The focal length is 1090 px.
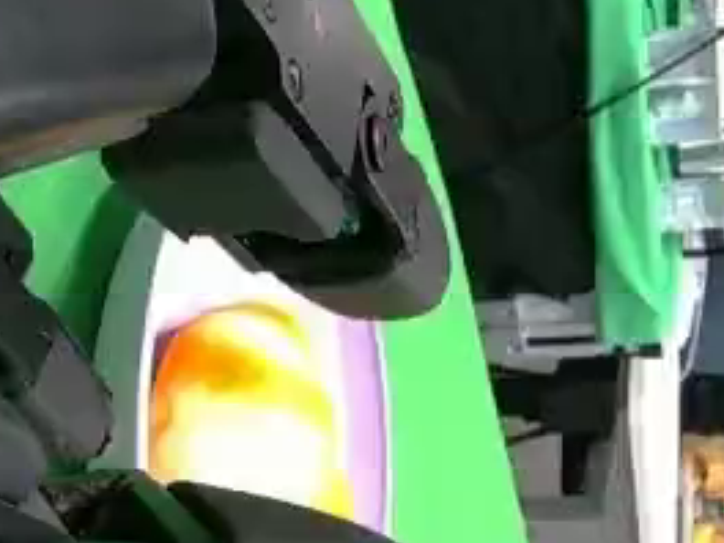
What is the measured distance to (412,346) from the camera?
551 millimetres

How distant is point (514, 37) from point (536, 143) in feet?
0.338

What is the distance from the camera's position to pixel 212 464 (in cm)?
26.4

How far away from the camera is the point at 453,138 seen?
1017mm

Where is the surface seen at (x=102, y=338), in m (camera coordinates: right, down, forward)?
(-0.059, 0.015, 0.243)

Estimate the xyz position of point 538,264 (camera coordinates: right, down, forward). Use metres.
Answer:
(0.168, -0.004, 1.081)

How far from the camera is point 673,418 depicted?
161.5 cm

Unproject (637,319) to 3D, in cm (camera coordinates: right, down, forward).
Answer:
(26.3, 4.9, 108.0)

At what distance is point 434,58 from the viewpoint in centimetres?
97.5

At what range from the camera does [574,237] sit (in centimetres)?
105.5

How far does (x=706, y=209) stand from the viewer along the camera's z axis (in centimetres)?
109.0

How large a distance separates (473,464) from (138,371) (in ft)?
1.489

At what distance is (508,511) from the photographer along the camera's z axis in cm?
75.0

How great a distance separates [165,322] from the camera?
29.5 centimetres

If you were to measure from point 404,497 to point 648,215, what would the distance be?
1.930 feet

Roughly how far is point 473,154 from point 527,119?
2.39 inches
